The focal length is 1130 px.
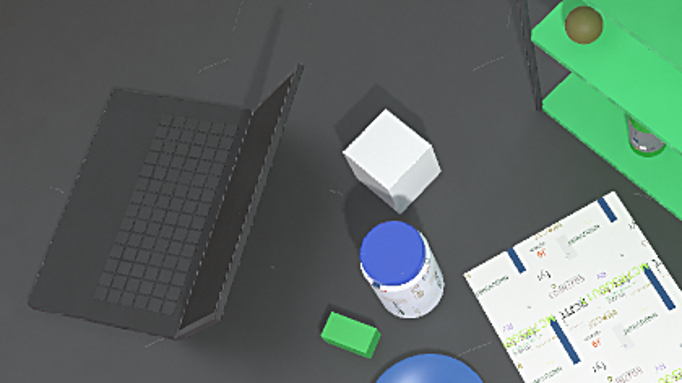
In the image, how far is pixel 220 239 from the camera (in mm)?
1376

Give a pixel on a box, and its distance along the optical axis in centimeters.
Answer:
(392,161), 136.0 centimeters

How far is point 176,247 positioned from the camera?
4.787 feet

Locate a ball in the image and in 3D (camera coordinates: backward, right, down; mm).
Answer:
[583,25], at (-1210, 264, -181)

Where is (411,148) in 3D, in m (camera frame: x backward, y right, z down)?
(-1.361, 0.085, -0.052)

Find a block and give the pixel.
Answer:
[351,335]

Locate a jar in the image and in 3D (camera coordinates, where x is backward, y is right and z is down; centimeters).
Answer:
(401,268), at (-125.1, 6.7, 8.5)

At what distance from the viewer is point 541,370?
1.302 metres

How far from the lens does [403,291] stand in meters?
1.267

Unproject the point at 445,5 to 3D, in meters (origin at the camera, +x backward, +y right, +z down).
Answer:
(-1.523, 0.142, -0.253)

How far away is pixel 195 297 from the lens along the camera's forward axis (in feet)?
4.527

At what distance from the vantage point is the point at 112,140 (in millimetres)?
1545

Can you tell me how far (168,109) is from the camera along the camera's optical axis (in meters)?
1.545

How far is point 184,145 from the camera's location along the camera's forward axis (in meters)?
1.516
